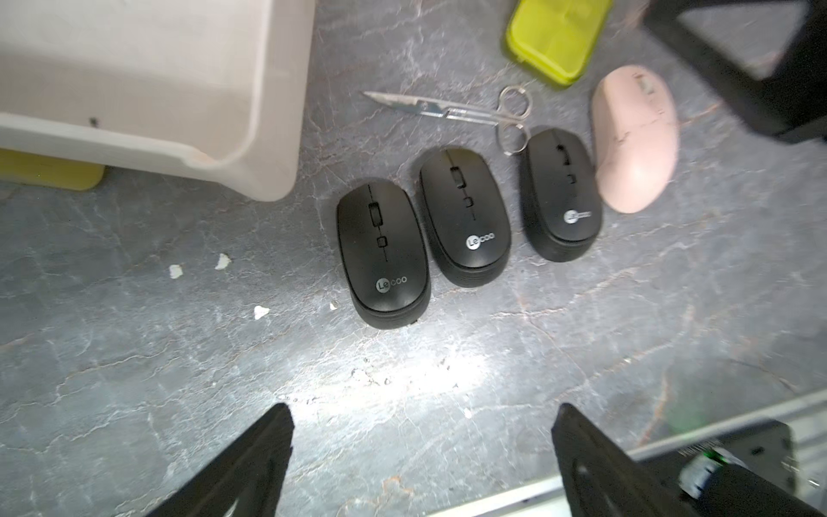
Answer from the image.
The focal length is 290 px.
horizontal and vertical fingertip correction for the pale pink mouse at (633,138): 16.3 cm to the right / 6.3 cm up
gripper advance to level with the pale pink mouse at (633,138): 17.2 cm
